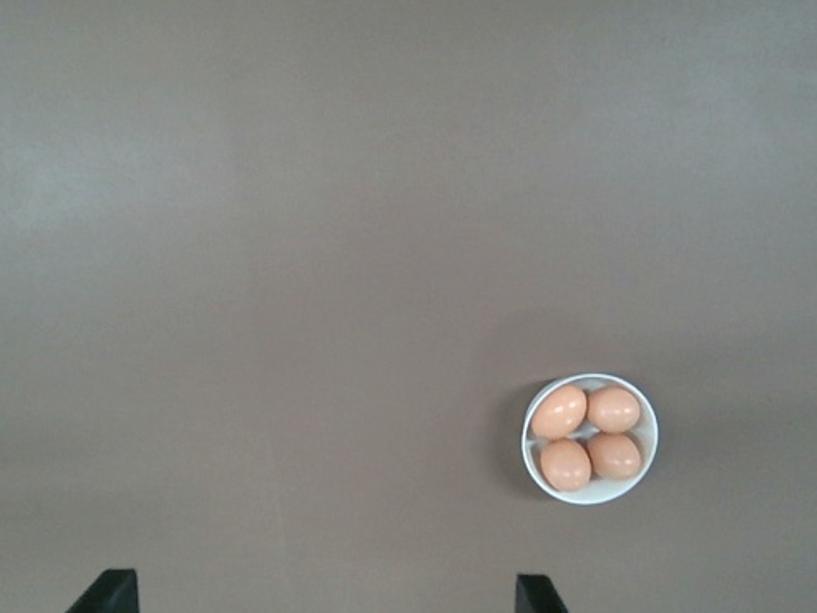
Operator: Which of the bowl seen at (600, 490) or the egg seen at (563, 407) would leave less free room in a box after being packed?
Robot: The bowl.
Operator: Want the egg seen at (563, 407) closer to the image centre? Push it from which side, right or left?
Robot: Right.
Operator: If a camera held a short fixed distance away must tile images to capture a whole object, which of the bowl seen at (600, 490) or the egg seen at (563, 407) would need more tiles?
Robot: The bowl.
